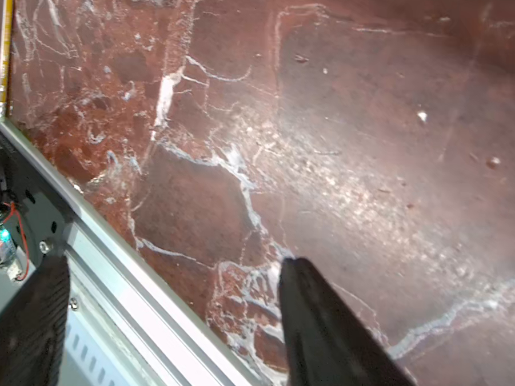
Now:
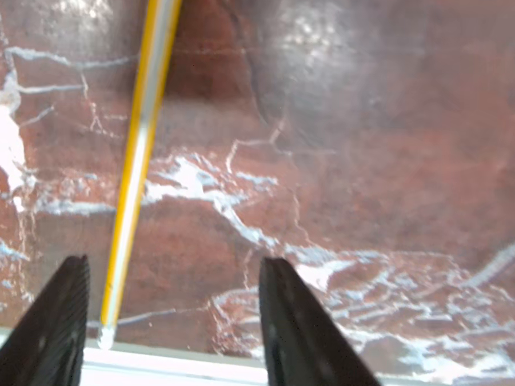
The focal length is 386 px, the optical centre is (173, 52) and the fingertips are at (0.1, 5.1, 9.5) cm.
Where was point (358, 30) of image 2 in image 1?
[329, 107]
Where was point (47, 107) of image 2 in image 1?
[188, 88]
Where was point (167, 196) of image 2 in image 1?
[220, 165]
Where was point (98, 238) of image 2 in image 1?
[178, 177]
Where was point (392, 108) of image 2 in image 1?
[344, 161]
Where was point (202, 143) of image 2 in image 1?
[246, 140]
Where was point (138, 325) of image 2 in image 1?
[170, 260]
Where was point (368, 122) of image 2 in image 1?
[331, 163]
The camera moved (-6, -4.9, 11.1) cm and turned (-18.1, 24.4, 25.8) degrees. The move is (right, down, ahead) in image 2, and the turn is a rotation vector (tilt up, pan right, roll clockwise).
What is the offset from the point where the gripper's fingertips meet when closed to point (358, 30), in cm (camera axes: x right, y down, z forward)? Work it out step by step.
Same point in image 1: (329, 107)
Lens distortion: small
With the camera's turn undone = (329, 107) rotated by (18.1, -24.4, -25.8) degrees = (143, -48)
Disparity in x = 143 - 358 = -215 px
Pixels from centre = 143 - 173 = -30 px
Depth = (focal length × move right - pixels from centre × move ahead) / disparity = (386 × (-6) - (-30) × 11.1) / (-215) = (-2316 - (-333)) / (-215) = -1983 / (-215) = 9.2 cm
Right of the camera = (x - centre x) × depth / focal length = (358 - 173) × 9.2 / 386 = 4.4 cm
Down from the camera = (y - centre y) × depth / focal length = (30 - 52) × 9.2 / 386 = -0.5 cm
From the fingertips = (right, down, depth) - fingertips = (4.4, -0.5, 9.2) - (0.1, 5.1, 9.5) = (4.3, -5.6, -0.3) cm
Between the fingers? no
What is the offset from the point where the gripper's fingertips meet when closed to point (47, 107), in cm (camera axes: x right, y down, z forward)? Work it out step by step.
Same point in image 1: (188, 88)
Lens distortion: small
With the camera's turn undone = (188, 88) rotated by (18.1, -24.4, -25.8) degrees = (6, -6)
Disparity in y = -6 - 107 = -113 px
Pixels from centre = -6 - 52 = -58 px
Depth = (focal length × move down - pixels from centre × move ahead) / disparity = (386 × (-4.9) - (-58) × 11.1) / (-113) = (-1891.4 - (-643.8)) / (-113) = -1247.6 / (-113) = 11.0 cm
Right of the camera = (x - centre x) × depth / focal length = (47 - 173) × 11.0 / 386 = -3.6 cm
Down from the camera = (y - centre y) × depth / focal length = (107 - 52) × 11.0 / 386 = 1.6 cm
From the fingertips = (right, down, depth) - fingertips = (-3.6, 1.6, 11.0) - (0.1, 5.1, 9.5) = (-3.7, -3.5, 1.5) cm
Between the fingers? no
